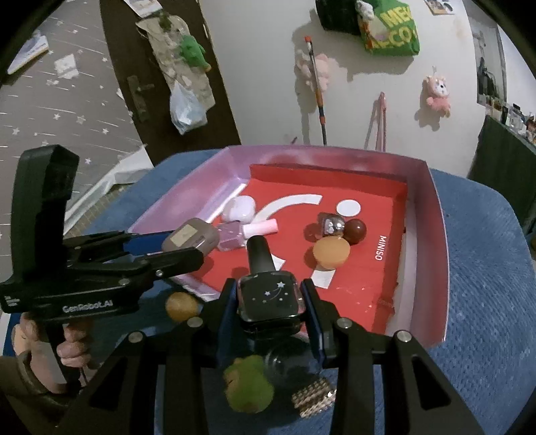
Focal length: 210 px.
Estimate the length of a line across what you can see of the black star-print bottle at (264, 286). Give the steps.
Actual size ≈ 3.0 cm
Edges: (238, 288), (297, 285)
Apparent size = √((297 − 238)² + (288 − 285)²) = 59 px
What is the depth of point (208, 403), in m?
0.114
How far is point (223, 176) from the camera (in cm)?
31.9
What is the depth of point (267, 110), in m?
1.185
